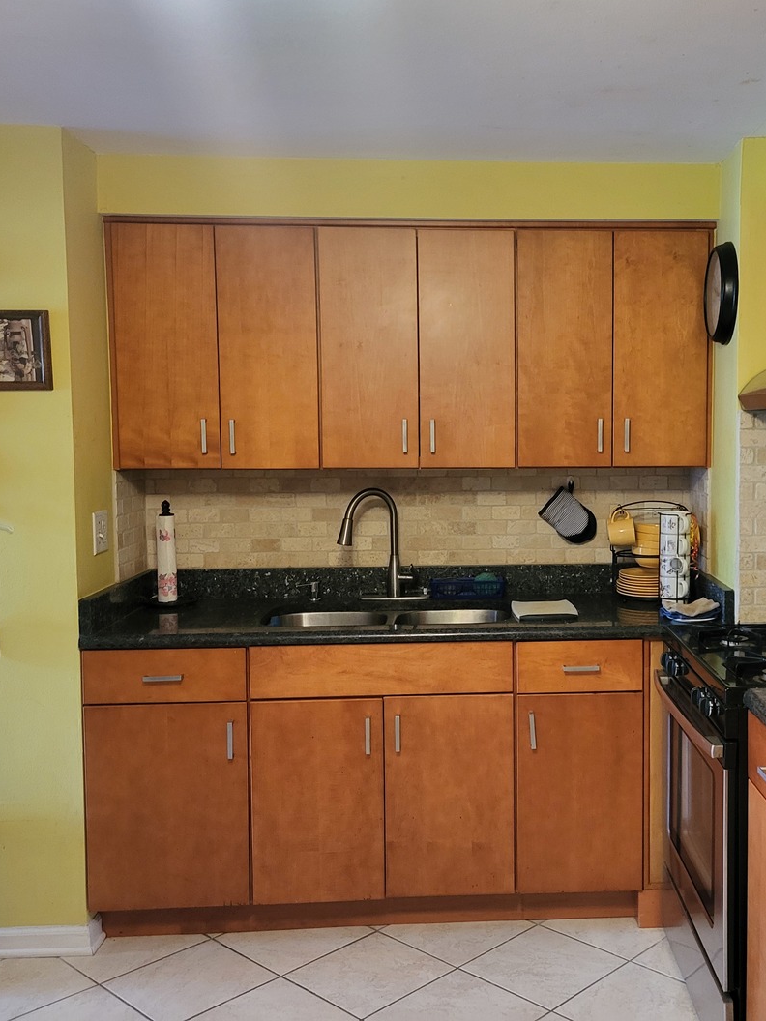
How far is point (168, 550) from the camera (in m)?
3.331
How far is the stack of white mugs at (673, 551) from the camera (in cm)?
342.1
